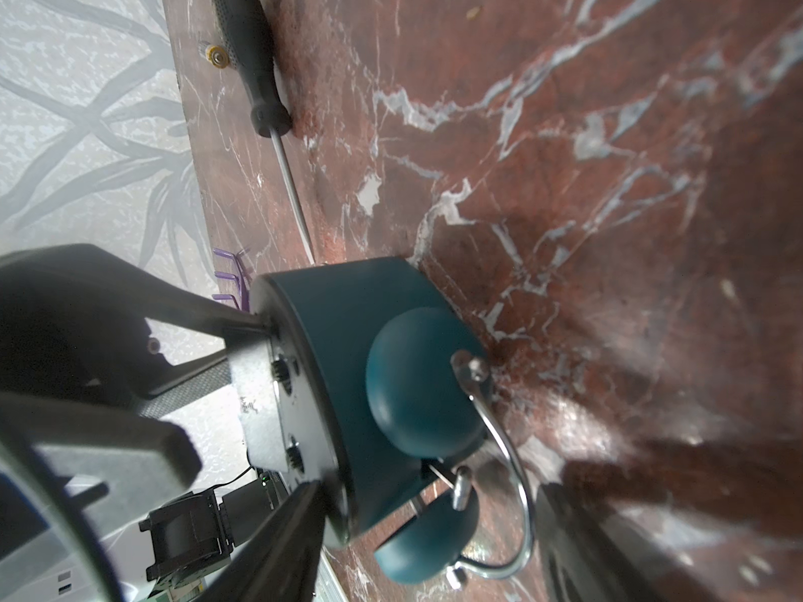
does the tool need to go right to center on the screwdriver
no
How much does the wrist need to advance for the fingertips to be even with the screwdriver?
16.2 centimetres
